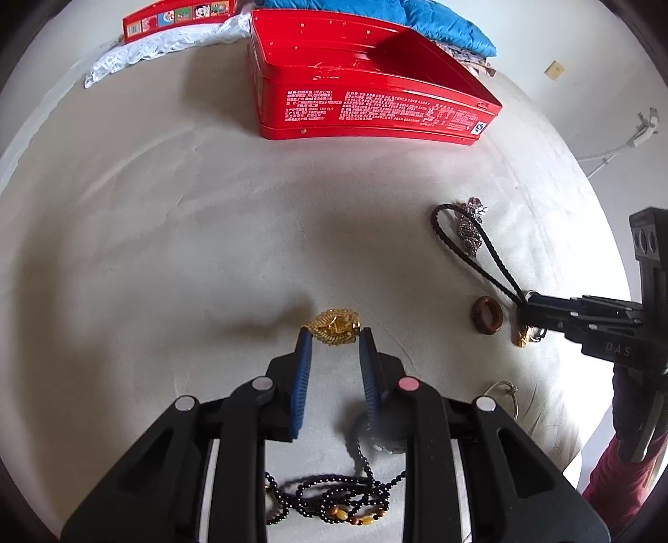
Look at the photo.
[INFO] range to the open red tin seen at <376, 112> (cm): 17.9
[INFO] the gold filigree ornament seen at <336, 327> depth (from camera) (cm): 12.8
[INFO] front-most of the beige cloth seen at <167, 250>, the surface at <139, 340>: surface at <139, 340>
[INFO] the beige cloth seen at <167, 250> → the surface at <360, 185> length (cm): 14.1
[INFO] the surface at <455, 214> compared to the surface at <306, 71>, nearer: surface at <306, 71>
[INFO] lens-to-surface at <360, 185> distance (cm): 18.1
[INFO] sensor-to-surface at <163, 231> distance (cm): 13.7
[INFO] the surface at <493, 388> camera range (cm): 15.1
